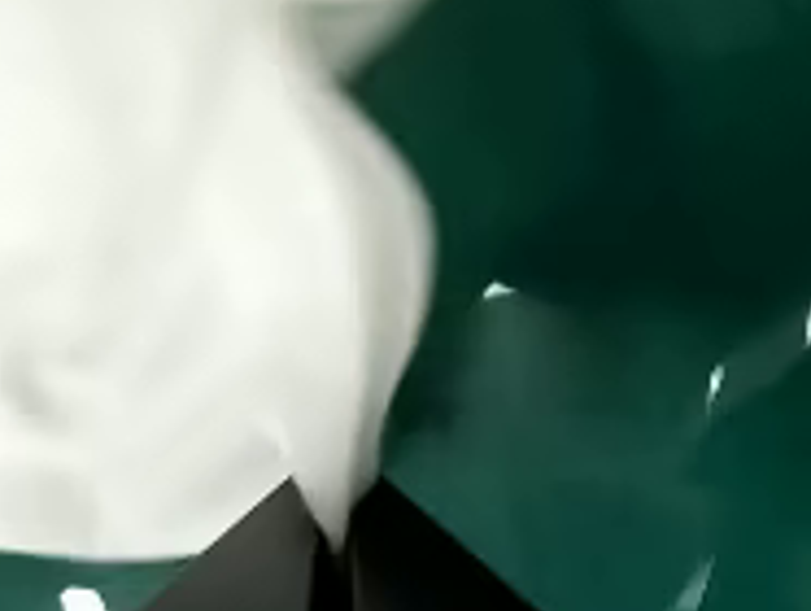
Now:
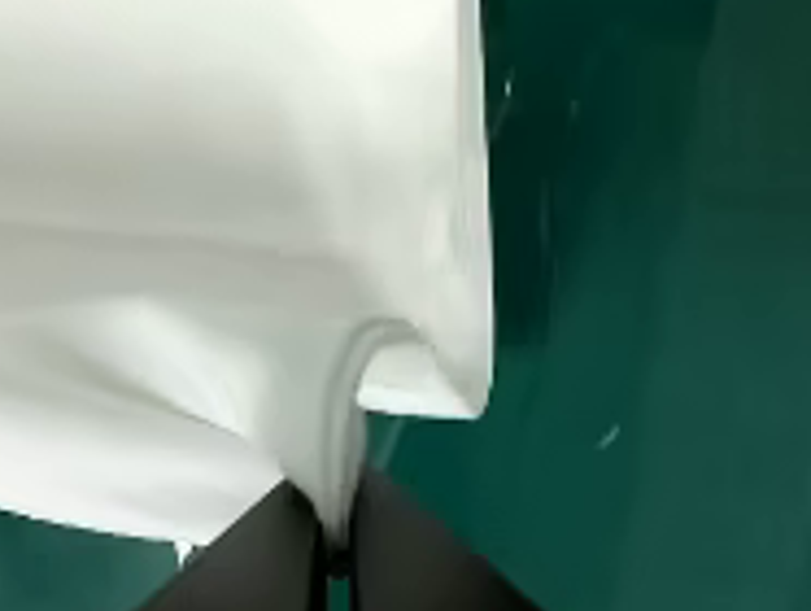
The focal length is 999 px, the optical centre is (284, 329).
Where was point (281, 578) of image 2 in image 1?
on the gripper
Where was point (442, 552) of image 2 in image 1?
on the gripper
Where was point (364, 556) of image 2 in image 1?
on the gripper
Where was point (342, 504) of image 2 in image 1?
on the gripper
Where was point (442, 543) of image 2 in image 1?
on the gripper
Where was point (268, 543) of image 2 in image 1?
on the gripper
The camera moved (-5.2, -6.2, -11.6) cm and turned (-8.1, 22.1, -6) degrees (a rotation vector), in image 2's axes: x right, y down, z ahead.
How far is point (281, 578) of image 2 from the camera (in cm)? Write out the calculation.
In image 1: it moves with the camera, so can't triangulate
Depth by eye ≈ 12.0 cm
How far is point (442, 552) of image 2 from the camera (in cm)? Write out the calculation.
In image 1: it moves with the camera, so can't triangulate
Depth by eye ≈ 12.5 cm
